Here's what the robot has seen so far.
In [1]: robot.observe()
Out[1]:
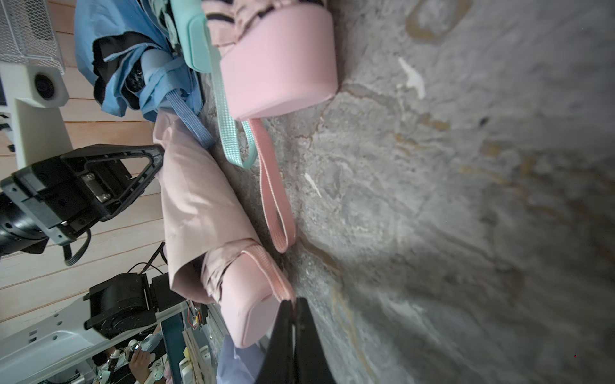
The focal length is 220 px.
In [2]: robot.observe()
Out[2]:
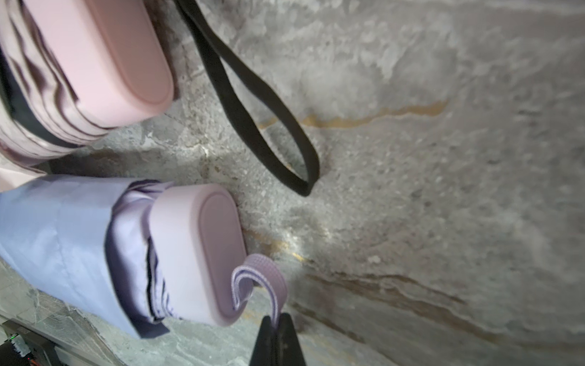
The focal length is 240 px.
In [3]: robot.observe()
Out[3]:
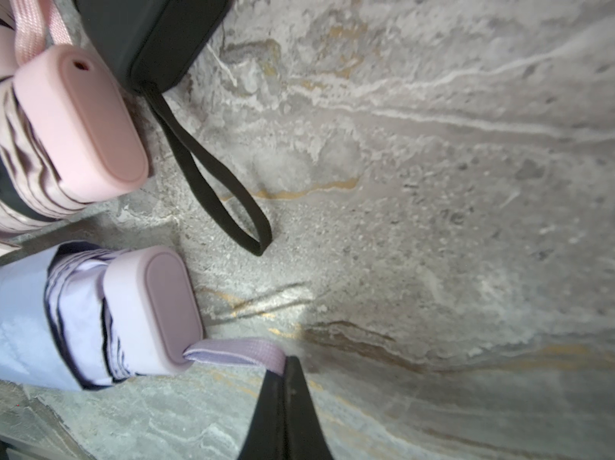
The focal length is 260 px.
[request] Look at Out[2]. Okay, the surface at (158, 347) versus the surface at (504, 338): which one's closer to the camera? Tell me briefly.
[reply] That's the surface at (504, 338).
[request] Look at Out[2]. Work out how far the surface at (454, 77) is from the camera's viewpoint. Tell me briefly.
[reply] Around 6.4 cm.
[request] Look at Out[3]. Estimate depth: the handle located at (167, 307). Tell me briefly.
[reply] 10.6 cm, roughly.
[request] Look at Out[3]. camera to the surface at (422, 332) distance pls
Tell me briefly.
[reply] It's 9.3 cm away.
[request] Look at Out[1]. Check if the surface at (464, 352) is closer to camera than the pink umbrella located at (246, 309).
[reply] yes
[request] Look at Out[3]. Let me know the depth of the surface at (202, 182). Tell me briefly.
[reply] Approximately 10.1 cm.
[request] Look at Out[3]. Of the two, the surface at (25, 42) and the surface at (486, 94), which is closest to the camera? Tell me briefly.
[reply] The surface at (486, 94) is nearer the lens.
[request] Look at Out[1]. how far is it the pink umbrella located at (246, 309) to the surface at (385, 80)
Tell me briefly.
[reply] Looks like 11.0 cm.
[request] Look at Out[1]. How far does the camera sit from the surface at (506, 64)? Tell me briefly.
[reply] Roughly 4.6 cm.
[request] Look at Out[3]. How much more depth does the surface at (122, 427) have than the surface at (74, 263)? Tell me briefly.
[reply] Approximately 6.4 cm.
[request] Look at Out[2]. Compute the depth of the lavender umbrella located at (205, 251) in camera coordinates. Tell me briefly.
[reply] 8.2 cm or so.
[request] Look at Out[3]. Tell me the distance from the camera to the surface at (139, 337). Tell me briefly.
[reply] It's about 10.0 cm away.
